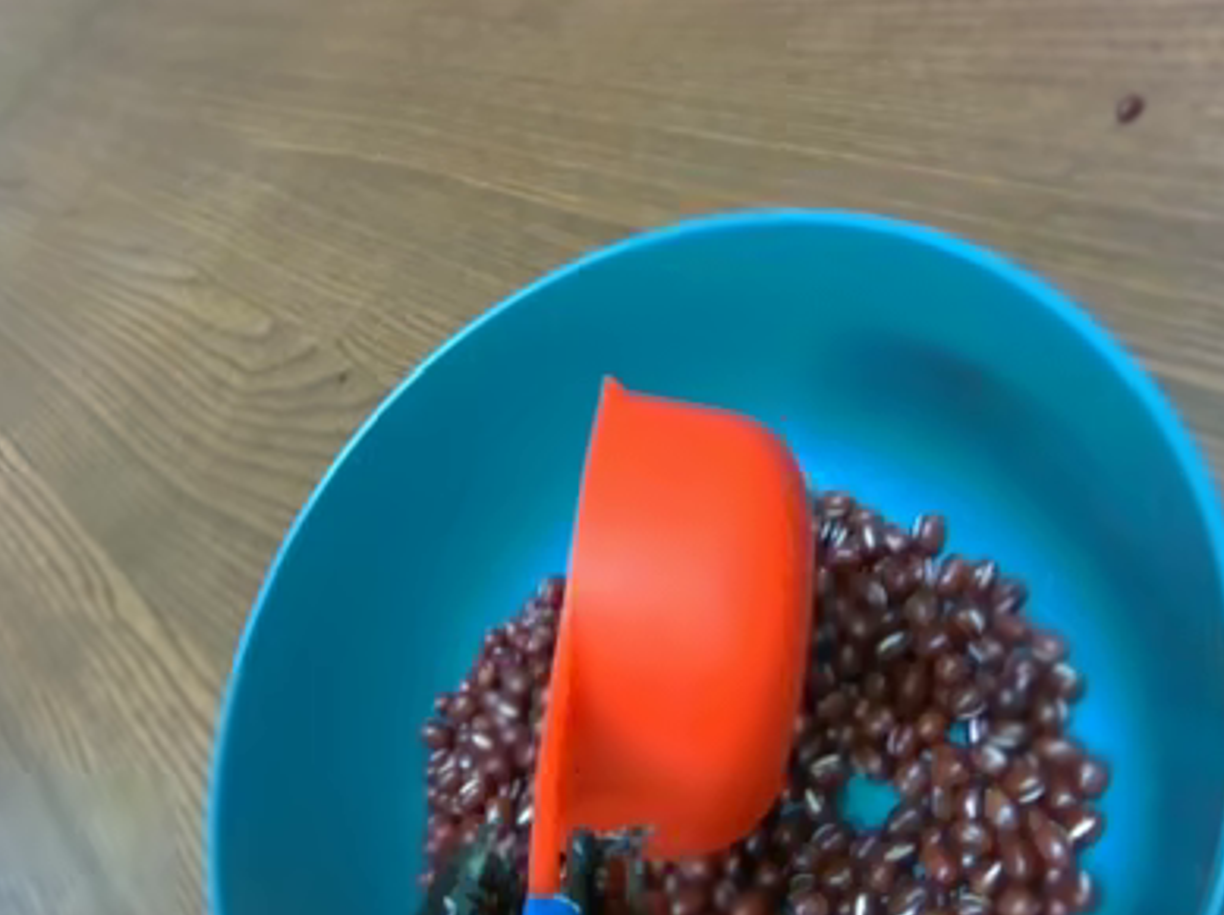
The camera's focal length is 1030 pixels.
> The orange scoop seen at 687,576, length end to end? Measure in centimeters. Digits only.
5.4
